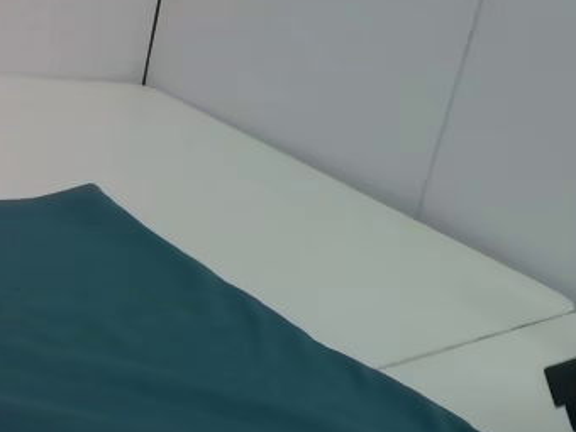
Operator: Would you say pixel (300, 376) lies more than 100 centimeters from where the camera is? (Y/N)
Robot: N
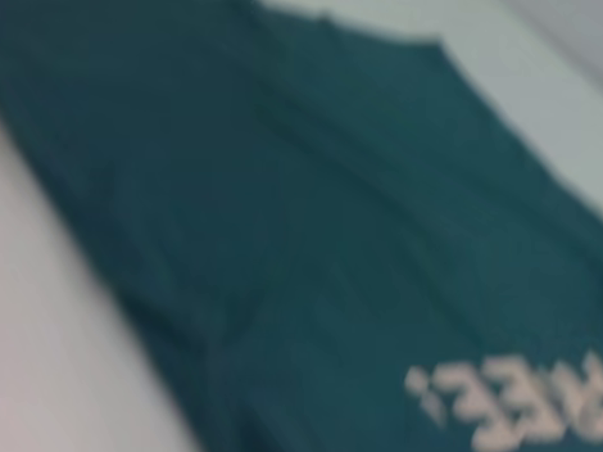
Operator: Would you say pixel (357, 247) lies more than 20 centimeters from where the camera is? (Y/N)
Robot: Y
